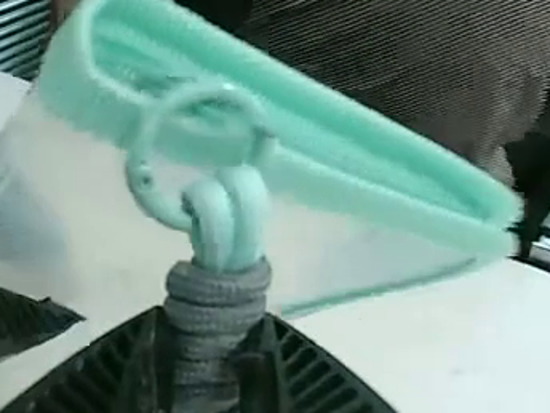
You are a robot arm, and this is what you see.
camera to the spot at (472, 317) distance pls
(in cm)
Approximately 43.8cm
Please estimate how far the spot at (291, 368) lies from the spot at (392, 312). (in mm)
Approximately 317mm
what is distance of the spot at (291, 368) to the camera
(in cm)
Approximately 11.6cm
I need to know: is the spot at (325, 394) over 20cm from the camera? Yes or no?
No
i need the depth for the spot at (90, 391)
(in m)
Approximately 0.104m
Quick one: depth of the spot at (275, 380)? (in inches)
Approximately 4.5in
